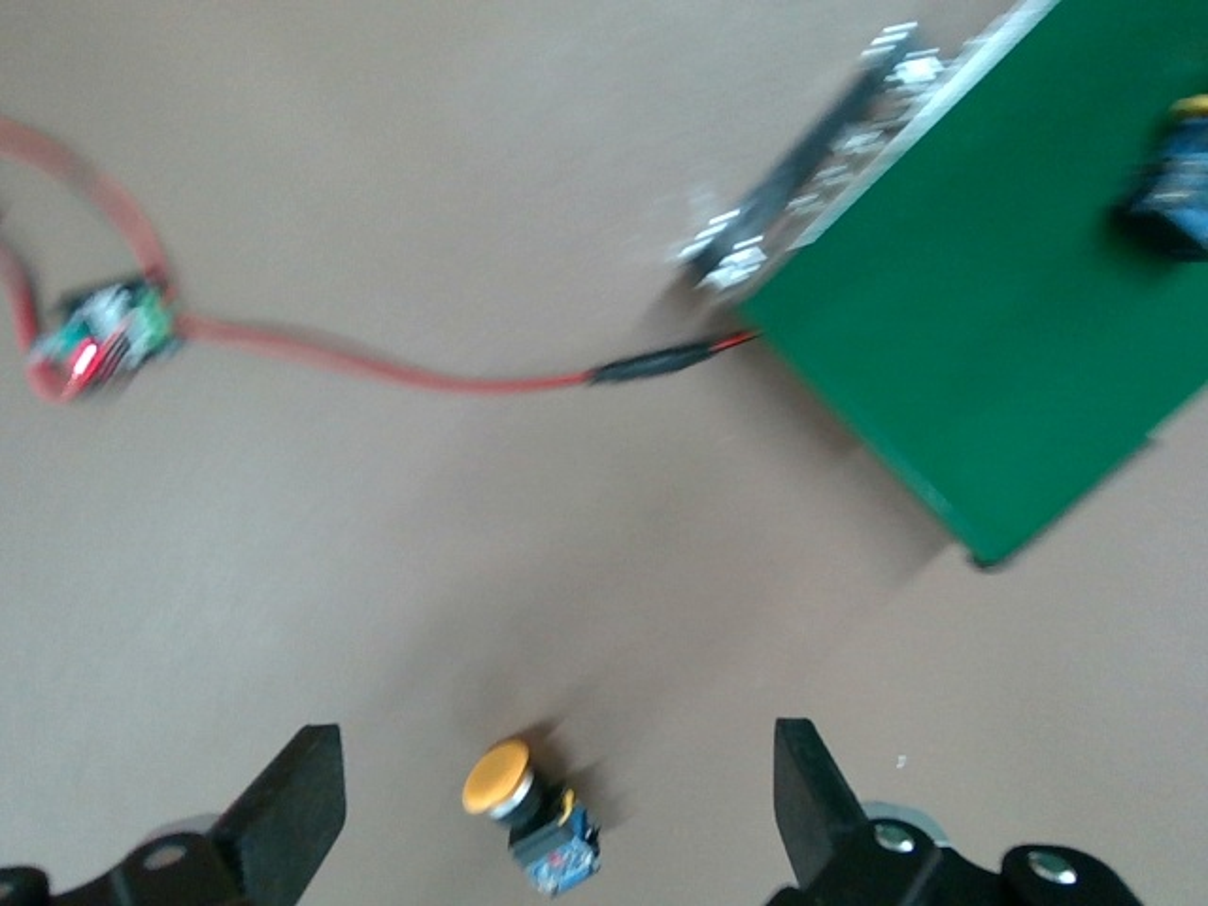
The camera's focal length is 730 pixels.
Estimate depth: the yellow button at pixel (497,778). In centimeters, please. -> ~36.8 cm
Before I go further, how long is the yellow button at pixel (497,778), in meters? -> ~0.043 m
